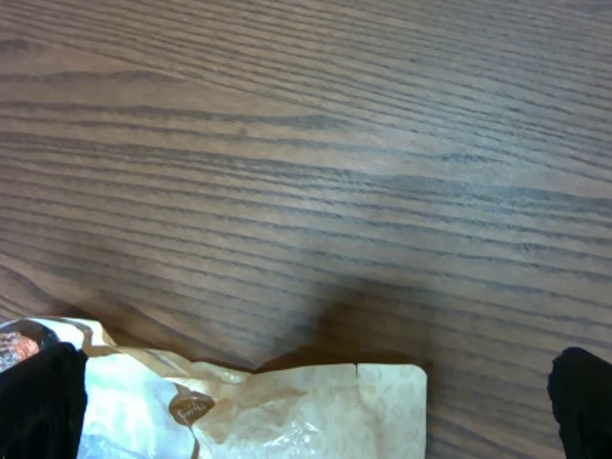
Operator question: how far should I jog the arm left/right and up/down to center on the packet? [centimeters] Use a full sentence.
Pointing the fingers straight at the packet calls for a shift of 7.0 centimetres left and 9.8 centimetres down.
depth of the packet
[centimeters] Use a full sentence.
The z-distance from the camera to the packet is 20.4 centimetres.
